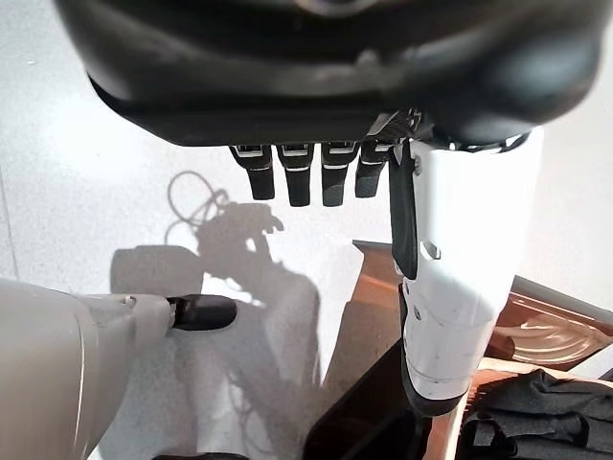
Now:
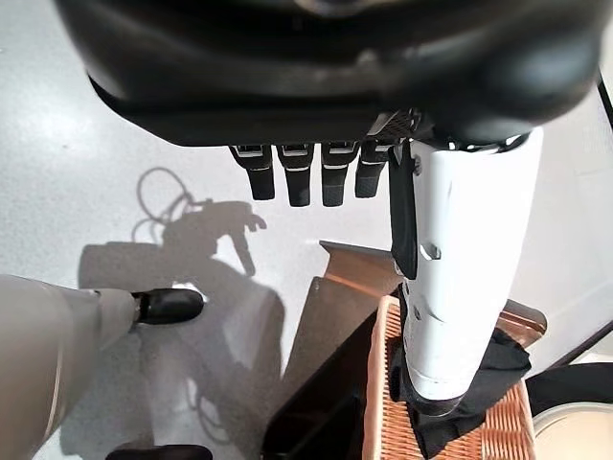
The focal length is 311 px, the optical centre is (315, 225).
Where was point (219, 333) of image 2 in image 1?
[255, 337]
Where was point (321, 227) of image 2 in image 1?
[354, 226]
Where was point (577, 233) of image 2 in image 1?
out of view
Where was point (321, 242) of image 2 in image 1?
[354, 242]
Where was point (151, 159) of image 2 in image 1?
[181, 163]
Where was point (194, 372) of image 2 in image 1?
[231, 378]
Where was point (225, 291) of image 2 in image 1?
[259, 295]
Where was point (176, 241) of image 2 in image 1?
[208, 244]
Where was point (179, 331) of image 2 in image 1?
[214, 336]
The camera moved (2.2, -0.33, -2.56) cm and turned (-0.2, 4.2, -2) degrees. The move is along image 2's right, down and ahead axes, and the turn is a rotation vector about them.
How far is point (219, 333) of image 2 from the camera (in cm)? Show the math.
In image 1: (255, 337)
Lens distortion: small
Corrected for the turn = (255, 337) rotated by (0.2, -4.2, 2) degrees = (227, 335)
Disparity in x = 227 - 219 = 8 px, too small to triangulate
Depth ~ 61.9 cm
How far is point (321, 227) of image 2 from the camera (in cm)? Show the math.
In image 1: (354, 226)
Lens distortion: small
Corrected for the turn = (354, 226) rotated by (0.2, -4.2, 2) degrees = (331, 226)
Disparity in x = 331 - 321 = 10 px
Pixels from centre = 331 - 315 = 16 px
Depth = (focal length * move right - pixels from centre * move ahead) / disparity = (311 * 2.2 - 16 * (-2.56)) / 10 = (684.2 - (-40.96)) / 10 = 725.16 / 10 = 72.5 cm
